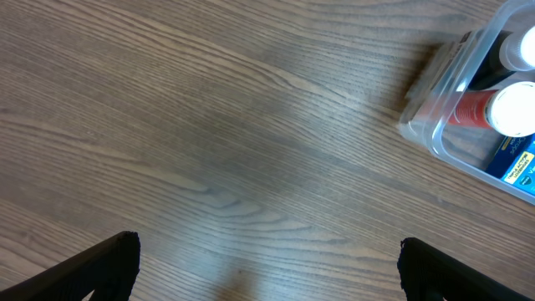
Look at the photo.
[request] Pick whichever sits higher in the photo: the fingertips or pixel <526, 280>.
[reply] The fingertips.
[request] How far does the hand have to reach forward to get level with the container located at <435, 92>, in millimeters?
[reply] Approximately 191 millimeters.
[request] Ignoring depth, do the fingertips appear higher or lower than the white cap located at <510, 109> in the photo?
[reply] Lower.
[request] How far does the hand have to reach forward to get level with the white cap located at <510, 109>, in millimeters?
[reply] Approximately 97 millimeters.
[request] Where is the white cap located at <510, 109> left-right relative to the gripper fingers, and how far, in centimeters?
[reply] 15.6 centimeters right.
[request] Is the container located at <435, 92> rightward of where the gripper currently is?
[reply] Yes.
